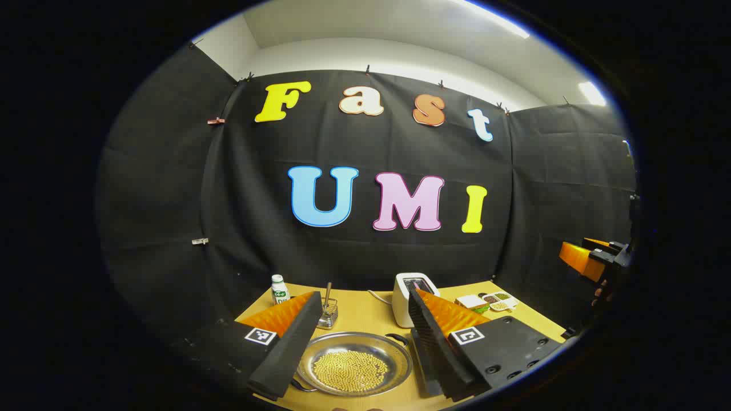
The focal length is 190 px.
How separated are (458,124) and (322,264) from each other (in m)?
1.226

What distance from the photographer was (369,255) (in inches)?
35.35

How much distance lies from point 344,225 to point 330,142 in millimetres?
482

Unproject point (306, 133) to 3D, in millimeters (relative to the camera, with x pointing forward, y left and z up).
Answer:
(851, 308, 450)

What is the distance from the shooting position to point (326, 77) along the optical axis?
0.854 meters

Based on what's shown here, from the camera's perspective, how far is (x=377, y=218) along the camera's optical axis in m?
0.896

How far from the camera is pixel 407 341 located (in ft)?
1.240

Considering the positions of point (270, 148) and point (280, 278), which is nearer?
point (280, 278)

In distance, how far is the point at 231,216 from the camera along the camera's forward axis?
80.0 centimetres

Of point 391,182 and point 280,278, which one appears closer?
point 280,278

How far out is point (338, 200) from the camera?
875 millimetres

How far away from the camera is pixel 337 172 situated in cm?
87.3

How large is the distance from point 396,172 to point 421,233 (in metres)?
0.378

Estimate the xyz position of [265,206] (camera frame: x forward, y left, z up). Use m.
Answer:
(0.830, 0.509, 0.010)

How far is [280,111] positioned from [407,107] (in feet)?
2.420

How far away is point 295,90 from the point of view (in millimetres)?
825

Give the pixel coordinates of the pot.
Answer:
(355, 365)
